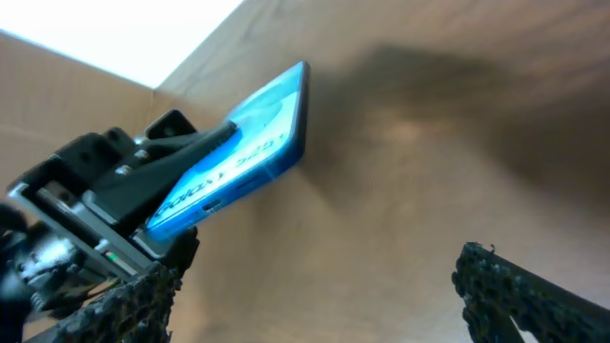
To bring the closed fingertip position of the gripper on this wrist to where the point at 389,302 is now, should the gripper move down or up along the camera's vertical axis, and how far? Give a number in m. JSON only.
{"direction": "down", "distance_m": 0.062}

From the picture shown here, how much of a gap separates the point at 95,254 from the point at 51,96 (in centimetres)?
76.9

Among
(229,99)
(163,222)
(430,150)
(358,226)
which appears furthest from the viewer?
(229,99)

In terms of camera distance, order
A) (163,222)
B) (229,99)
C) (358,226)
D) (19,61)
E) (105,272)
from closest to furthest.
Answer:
(163,222) → (105,272) → (358,226) → (229,99) → (19,61)

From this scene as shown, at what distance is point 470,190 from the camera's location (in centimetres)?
20.2

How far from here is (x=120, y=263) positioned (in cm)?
15.9

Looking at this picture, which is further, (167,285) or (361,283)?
(361,283)

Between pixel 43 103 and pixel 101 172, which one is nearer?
pixel 101 172

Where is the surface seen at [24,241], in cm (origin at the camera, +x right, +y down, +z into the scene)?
(-16.3, 4.2, 17.9)

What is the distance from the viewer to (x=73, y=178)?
173mm

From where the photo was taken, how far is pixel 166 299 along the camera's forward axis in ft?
0.298

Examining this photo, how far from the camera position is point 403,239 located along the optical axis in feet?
0.748

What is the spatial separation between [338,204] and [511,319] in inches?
8.56

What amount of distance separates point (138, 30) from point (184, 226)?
70.7cm

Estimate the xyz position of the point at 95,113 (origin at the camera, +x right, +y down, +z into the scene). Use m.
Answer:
(-0.524, -0.143, 0.779)

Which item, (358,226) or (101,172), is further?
(358,226)

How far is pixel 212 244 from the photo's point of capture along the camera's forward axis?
1.439 ft

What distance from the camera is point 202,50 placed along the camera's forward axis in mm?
684

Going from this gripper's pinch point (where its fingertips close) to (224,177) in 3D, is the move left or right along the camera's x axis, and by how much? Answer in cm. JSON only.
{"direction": "left", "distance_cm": 2.9}

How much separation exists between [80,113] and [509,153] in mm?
887

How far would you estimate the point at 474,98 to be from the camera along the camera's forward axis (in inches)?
8.46

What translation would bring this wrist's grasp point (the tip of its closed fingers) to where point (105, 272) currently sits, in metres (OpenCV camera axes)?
(-0.108, 0.021, 0.074)

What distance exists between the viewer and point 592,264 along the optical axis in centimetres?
15.2

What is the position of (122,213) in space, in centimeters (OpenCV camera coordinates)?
(-8.8, 2.2, 15.1)

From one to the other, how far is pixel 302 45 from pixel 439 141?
0.238 m

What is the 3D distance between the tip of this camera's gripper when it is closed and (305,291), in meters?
0.207

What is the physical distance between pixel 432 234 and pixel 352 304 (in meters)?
0.087
